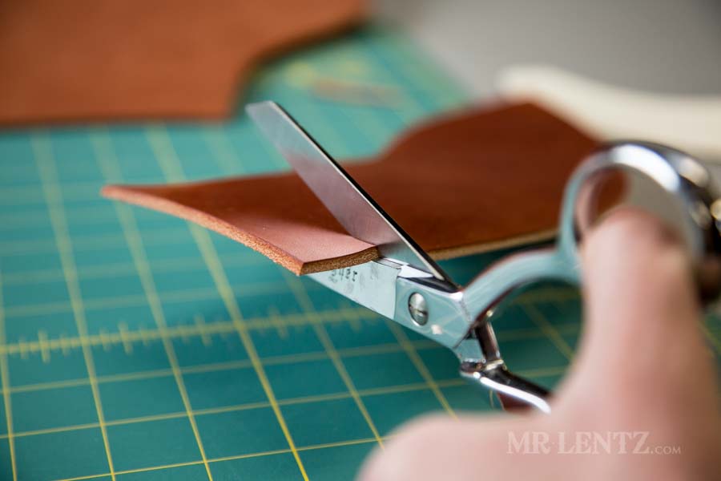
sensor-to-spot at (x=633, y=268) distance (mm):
349
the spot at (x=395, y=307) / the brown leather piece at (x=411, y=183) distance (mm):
99
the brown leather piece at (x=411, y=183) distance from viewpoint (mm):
524
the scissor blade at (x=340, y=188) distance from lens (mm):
445
